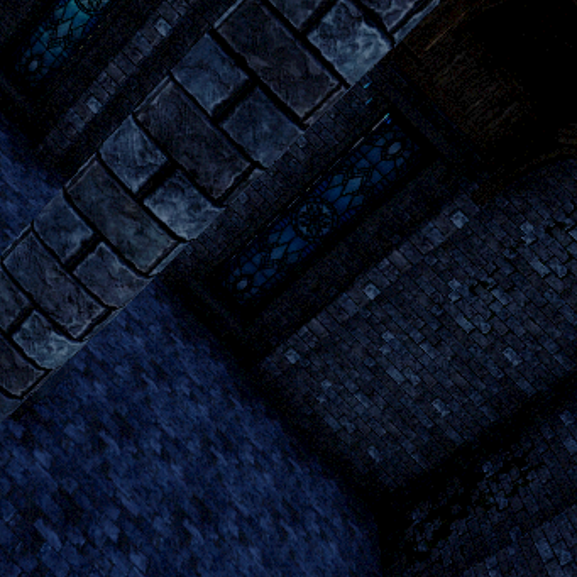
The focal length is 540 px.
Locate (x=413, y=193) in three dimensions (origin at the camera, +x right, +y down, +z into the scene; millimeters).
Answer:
(2163, -1723, 9749)

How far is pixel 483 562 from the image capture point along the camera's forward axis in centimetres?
868

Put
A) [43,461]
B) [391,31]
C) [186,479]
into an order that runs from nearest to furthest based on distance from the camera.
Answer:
[391,31] → [43,461] → [186,479]

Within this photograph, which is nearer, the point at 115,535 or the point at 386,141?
the point at 115,535

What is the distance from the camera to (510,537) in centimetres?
908

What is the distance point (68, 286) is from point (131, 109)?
8.54m

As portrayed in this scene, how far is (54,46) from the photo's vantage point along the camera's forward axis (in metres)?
9.52

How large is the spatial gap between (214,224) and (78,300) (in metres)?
8.27

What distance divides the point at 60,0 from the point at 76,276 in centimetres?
971

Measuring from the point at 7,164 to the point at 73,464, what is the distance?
546cm

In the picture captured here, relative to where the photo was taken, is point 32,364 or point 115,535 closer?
point 32,364

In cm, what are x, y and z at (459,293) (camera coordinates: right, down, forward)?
(291, 0, 1006)

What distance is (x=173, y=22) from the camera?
8777mm

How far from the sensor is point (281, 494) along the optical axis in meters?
9.32

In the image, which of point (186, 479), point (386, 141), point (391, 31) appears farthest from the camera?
point (386, 141)

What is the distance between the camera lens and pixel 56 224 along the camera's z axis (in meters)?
1.98

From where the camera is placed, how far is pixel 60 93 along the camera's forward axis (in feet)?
31.5

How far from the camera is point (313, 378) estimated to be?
35.6 ft

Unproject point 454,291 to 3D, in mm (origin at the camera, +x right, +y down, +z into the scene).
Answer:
(2831, -29, 10065)

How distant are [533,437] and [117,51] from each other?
9.90m

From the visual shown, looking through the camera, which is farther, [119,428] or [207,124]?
[119,428]

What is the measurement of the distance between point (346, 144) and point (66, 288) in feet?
26.4

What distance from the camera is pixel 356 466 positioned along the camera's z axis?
11348 mm
